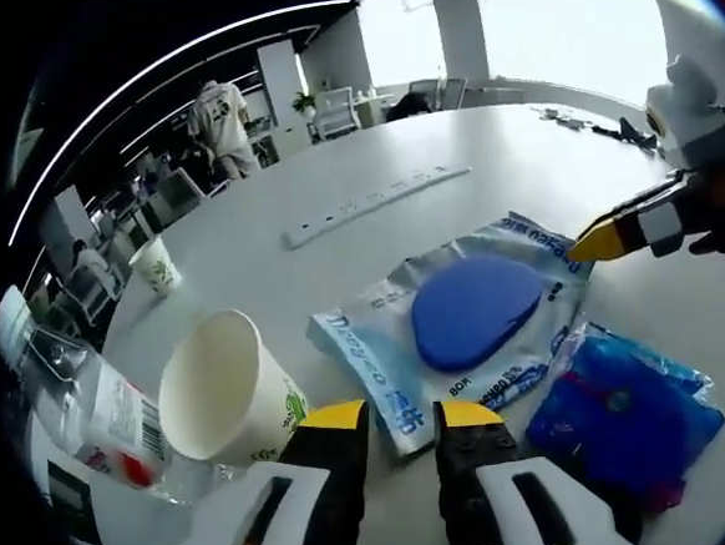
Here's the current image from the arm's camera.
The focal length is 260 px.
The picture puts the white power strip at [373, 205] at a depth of 34.1 centimetres.
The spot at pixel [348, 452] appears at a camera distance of 6.9 centimetres.
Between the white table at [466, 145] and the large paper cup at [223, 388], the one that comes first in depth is the large paper cup.
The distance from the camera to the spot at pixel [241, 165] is 215.9 centimetres.
